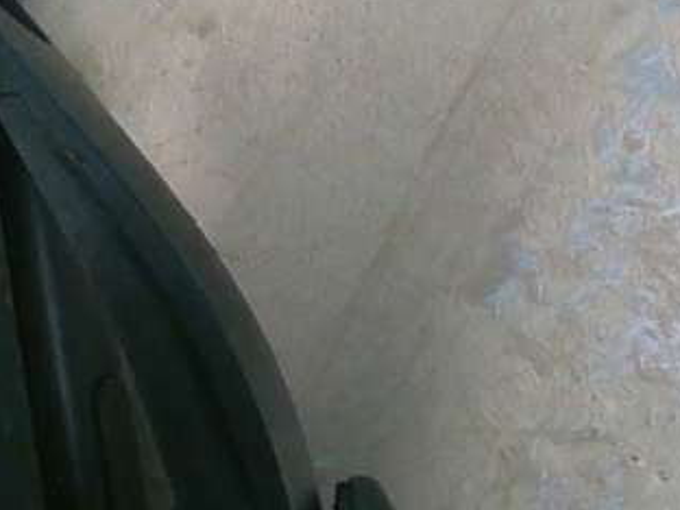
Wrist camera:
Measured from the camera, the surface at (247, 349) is 7 centimeters away.
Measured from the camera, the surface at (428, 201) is 15 centimeters away.
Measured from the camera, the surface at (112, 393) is 11 centimeters away.
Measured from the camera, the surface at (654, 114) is 14 centimeters away.
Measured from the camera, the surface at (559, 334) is 14 centimeters away.
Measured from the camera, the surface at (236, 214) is 16 centimeters away.
